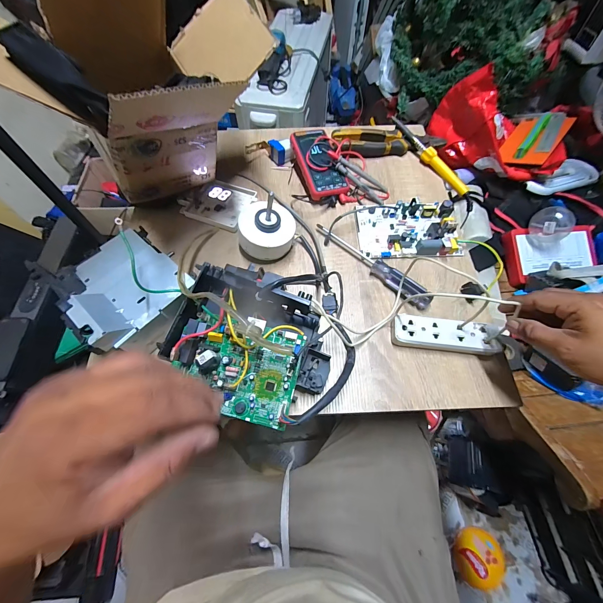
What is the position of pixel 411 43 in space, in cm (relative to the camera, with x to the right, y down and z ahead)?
(40.1, -93.9, 102.0)

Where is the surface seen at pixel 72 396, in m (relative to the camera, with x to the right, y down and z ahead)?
(-0.123, 0.051, 0.151)

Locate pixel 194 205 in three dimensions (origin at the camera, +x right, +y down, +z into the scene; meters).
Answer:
(-0.194, -0.175, 0.510)

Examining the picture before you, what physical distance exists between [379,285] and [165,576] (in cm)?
52.2

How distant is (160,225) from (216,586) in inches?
21.68

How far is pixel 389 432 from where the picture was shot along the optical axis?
0.48 metres

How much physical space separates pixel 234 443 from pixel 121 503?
825 millimetres

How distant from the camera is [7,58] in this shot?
28.0cm

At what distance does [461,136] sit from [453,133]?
31 mm

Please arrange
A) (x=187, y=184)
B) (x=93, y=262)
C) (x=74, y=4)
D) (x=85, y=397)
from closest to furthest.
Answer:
(x=85, y=397) < (x=74, y=4) < (x=93, y=262) < (x=187, y=184)

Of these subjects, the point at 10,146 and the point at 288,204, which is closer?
the point at 288,204

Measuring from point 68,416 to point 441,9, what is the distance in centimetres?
124.1

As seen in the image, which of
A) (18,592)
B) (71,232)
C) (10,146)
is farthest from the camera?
(71,232)

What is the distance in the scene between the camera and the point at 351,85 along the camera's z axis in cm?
158.3

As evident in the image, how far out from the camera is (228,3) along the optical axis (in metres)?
0.39

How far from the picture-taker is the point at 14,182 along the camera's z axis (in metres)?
1.12

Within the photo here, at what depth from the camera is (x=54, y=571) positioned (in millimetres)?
724

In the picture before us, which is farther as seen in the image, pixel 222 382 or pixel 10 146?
pixel 10 146

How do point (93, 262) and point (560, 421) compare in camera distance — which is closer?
point (93, 262)

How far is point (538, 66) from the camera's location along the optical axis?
828mm

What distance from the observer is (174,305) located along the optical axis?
37.7 centimetres

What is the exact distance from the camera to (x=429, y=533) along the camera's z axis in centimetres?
40.7

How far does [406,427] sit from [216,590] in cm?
35.8
